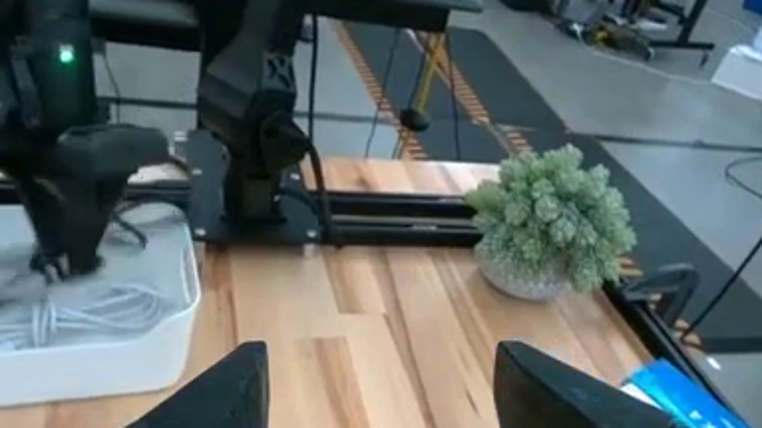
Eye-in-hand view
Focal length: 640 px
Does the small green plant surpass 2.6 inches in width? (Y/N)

Y

